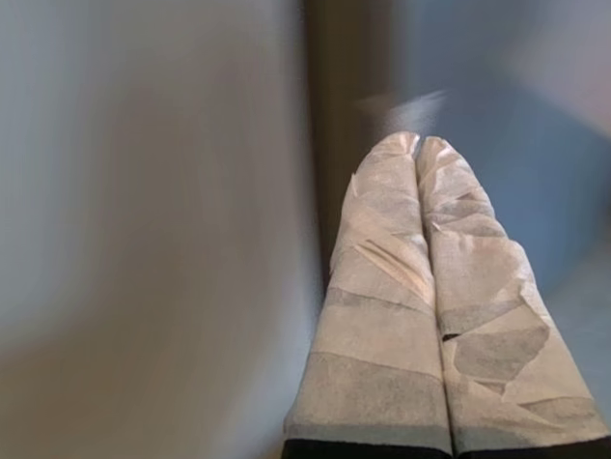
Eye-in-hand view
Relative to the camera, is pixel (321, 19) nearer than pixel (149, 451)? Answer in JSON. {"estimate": true}
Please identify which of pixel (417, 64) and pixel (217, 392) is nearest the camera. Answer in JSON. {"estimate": "pixel (417, 64)"}
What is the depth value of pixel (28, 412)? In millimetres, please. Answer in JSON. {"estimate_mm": 514}
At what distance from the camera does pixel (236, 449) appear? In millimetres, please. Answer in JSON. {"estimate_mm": 823}
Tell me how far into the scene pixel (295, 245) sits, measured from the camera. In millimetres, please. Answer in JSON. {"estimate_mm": 635}
